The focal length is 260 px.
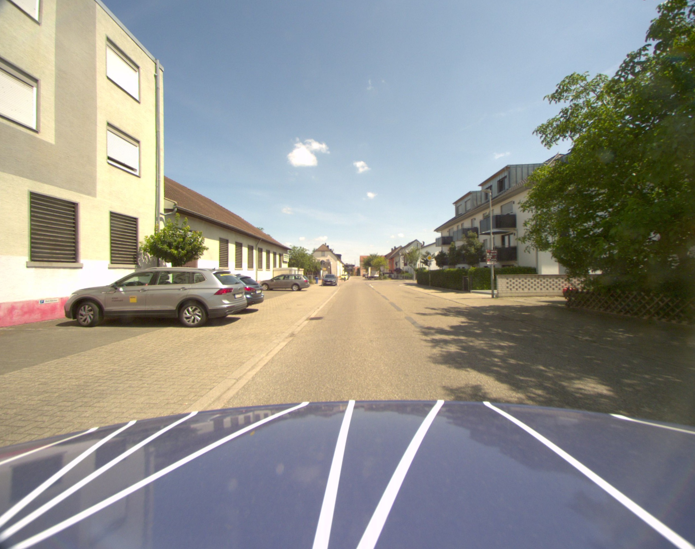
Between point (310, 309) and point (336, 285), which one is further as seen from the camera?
point (336, 285)

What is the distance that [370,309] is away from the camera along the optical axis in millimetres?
12475

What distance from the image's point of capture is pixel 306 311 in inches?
455

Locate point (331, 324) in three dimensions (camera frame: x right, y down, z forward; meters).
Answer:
(-0.53, 1.64, 8.65)

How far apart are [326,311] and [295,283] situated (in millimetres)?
12303

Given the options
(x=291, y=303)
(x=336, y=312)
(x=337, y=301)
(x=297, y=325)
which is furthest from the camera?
(x=337, y=301)

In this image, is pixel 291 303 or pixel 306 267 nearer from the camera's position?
pixel 291 303

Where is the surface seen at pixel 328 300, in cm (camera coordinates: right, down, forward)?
(-115, 162, 1631)

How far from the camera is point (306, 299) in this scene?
16417 millimetres

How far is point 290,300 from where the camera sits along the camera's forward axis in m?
16.4

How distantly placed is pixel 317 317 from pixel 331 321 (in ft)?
4.06

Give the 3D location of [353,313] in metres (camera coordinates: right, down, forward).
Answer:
(0.25, 1.60, 10.78)

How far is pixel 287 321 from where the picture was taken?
9.42 meters

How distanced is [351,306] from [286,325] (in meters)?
4.83

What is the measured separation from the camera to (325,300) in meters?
15.9

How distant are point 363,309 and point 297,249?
34605 millimetres

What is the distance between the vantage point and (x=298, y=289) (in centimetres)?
2338

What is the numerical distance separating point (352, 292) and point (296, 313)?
1143 cm

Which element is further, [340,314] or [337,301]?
[337,301]

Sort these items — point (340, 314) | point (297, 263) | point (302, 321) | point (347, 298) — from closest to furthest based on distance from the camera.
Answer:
point (302, 321) < point (340, 314) < point (347, 298) < point (297, 263)

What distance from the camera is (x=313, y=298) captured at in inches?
676

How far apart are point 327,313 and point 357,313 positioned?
1282mm

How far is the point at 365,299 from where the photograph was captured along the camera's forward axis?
17.4 metres
